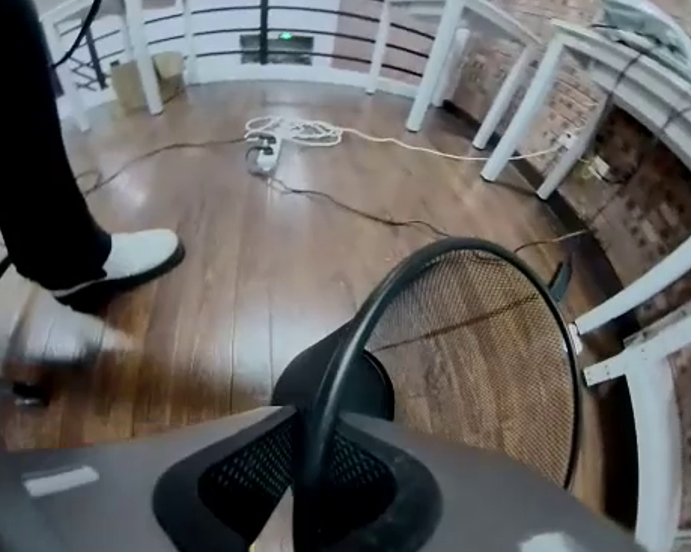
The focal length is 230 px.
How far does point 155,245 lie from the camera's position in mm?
332

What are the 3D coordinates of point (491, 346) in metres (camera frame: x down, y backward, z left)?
(0.148, -0.457, -0.329)

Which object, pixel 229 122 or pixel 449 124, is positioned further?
pixel 449 124

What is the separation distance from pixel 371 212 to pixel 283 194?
23.0 cm

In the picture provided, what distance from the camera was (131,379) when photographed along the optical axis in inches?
9.43

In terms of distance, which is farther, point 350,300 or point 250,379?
point 350,300

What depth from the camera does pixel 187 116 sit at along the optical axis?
2.547 ft

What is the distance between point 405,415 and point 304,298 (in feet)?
0.884

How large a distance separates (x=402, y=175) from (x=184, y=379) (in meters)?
0.829

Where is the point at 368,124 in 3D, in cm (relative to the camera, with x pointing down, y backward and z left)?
(-72.1, -99.6, -12.4)

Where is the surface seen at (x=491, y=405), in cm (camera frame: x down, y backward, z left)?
(24.5, -37.7, -29.8)

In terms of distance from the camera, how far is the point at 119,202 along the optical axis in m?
0.428

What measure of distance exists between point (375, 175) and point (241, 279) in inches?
21.43

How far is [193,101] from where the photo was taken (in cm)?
90.7

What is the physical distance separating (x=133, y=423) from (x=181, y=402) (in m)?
0.091

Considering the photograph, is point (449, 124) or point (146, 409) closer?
point (146, 409)

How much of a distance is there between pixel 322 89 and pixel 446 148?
0.884 m

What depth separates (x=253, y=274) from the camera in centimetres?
40.6

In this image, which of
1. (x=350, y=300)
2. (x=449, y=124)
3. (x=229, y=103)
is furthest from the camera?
(x=449, y=124)

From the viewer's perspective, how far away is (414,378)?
37.6 centimetres

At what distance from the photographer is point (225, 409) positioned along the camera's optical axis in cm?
26.5

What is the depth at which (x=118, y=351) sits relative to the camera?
9.98 inches

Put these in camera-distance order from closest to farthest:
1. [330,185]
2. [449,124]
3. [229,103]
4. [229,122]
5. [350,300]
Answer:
[350,300], [330,185], [229,122], [229,103], [449,124]
